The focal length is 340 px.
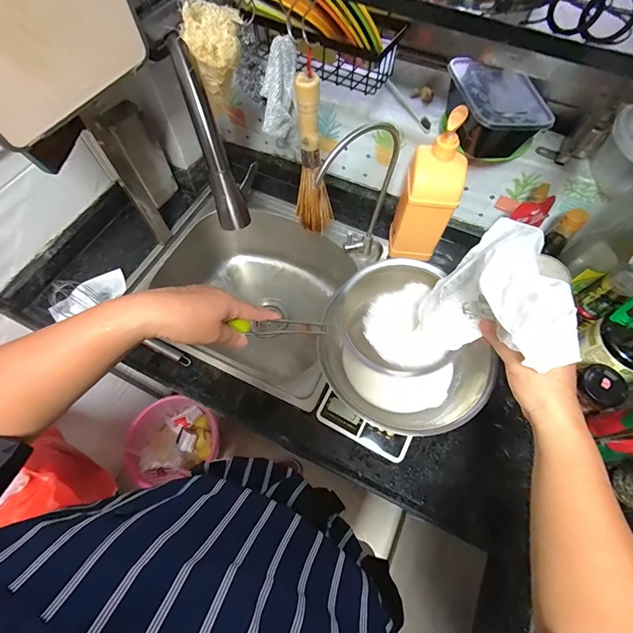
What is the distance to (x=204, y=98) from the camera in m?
0.447

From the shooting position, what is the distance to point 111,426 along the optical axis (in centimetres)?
106.1

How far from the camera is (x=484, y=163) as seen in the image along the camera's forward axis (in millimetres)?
598

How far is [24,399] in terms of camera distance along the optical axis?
0.271 meters

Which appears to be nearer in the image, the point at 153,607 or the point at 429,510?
the point at 153,607

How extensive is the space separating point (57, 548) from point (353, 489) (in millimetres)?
1166

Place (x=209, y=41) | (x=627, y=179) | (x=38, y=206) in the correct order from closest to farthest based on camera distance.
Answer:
(x=209, y=41), (x=627, y=179), (x=38, y=206)

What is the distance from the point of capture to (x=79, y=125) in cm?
47.6

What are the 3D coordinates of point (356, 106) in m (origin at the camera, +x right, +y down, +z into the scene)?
(0.072, -0.383, 0.614)

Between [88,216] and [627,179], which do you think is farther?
[88,216]

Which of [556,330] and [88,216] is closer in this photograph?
[556,330]

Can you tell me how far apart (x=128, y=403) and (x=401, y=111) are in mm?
1107

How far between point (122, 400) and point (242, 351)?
0.550 metres

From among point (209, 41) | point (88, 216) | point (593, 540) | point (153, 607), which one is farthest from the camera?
point (88, 216)

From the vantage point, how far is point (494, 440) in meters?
0.558

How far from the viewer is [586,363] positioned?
53.9 centimetres

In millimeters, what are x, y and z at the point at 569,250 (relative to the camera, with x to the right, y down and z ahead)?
(437, -114, 581)

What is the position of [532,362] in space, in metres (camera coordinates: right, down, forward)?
(0.192, 0.041, 0.300)

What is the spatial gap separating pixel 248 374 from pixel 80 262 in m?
0.435

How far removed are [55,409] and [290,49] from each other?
0.446m

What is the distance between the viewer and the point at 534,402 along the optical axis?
0.313m

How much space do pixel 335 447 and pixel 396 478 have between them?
10.7 cm

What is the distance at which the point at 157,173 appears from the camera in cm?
70.1
